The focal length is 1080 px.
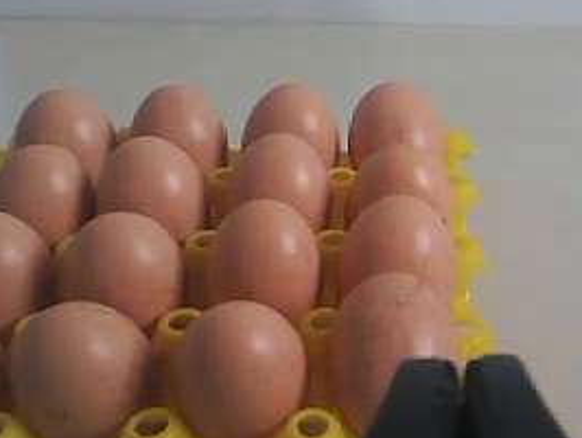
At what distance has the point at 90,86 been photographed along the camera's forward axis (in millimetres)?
655

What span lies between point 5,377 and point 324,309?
0.104m

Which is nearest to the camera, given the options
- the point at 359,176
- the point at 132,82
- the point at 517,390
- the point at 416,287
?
the point at 517,390

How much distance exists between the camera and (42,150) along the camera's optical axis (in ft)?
1.449

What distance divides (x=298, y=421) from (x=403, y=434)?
0.247 meters

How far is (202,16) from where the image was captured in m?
0.731

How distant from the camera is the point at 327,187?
430 millimetres

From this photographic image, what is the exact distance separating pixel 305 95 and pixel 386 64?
0.667 feet

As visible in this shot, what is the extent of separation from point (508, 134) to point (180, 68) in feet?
0.698

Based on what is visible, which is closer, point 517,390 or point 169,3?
point 517,390

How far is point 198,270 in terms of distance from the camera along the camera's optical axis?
15.98 inches

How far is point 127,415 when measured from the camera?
35.2 cm

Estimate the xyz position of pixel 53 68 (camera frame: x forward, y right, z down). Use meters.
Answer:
(0.679, -0.142, -0.092)

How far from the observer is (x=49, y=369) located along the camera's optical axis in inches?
13.57

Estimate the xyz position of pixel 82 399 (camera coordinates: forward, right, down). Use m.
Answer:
(0.346, -0.062, 0.054)

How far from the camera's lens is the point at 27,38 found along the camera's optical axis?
2.370 feet

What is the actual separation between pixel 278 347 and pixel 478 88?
0.318 metres

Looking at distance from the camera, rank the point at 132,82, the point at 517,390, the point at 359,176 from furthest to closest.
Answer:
the point at 132,82 > the point at 359,176 > the point at 517,390

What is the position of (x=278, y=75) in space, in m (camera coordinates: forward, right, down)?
(0.653, -0.007, -0.086)

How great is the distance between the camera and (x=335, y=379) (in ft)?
1.141

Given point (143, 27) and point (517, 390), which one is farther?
point (143, 27)

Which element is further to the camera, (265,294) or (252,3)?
(252,3)

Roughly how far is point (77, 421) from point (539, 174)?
278 millimetres
